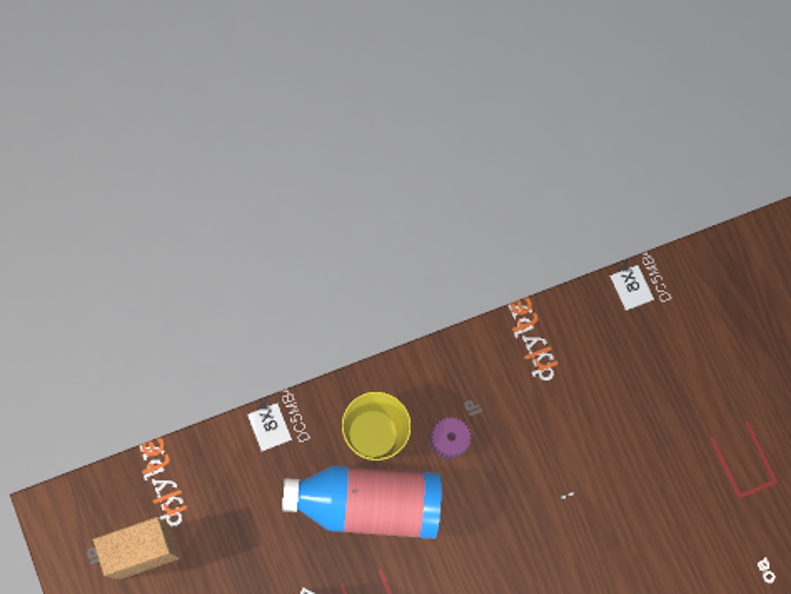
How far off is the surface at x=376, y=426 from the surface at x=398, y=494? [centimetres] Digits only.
8.8
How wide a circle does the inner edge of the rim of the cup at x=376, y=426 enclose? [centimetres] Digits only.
6.0
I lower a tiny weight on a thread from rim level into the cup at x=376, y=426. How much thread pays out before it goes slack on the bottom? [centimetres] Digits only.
4.5
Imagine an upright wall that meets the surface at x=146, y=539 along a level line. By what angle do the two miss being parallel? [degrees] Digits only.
90
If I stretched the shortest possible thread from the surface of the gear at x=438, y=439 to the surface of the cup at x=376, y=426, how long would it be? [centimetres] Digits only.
2.7
